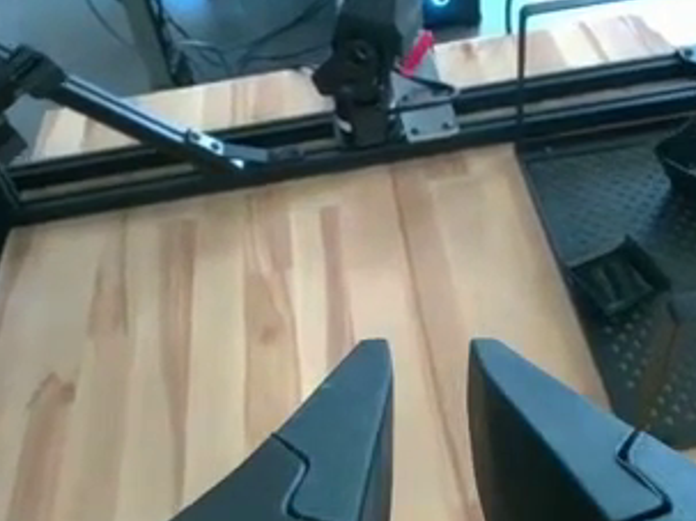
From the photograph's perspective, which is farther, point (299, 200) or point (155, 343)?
point (299, 200)

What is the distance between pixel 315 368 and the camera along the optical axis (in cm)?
57.3

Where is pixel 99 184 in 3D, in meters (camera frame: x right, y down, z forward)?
(-0.242, -0.074, 0.740)

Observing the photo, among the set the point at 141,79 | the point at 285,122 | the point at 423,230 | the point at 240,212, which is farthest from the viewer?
the point at 141,79

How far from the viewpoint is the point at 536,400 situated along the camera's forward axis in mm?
85

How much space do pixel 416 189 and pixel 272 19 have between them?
197.2 centimetres

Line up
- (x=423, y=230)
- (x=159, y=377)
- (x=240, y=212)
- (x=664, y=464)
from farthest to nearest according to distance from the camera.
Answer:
(x=240, y=212) > (x=423, y=230) > (x=159, y=377) > (x=664, y=464)

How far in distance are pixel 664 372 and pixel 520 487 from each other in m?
0.367

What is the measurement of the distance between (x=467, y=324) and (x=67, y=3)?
2667 mm

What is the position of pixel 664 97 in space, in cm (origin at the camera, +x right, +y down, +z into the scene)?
(30.3, -15.6, 70.1)

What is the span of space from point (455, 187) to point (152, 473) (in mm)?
356

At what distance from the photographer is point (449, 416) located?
52.9 cm

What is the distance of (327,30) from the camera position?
238.7cm

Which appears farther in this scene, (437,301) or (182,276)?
(182,276)

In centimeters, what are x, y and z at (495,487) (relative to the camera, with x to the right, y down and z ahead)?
(1.8, 2.8, 9.3)

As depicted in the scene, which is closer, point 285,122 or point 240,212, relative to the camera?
point 240,212

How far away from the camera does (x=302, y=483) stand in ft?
0.217

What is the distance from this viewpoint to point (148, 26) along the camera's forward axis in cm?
168.3

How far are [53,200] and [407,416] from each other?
416mm

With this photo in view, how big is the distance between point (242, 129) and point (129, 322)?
232 millimetres

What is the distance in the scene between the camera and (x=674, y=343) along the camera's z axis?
1.278 feet

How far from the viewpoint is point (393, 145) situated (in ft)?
2.334

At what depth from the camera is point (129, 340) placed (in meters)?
0.617
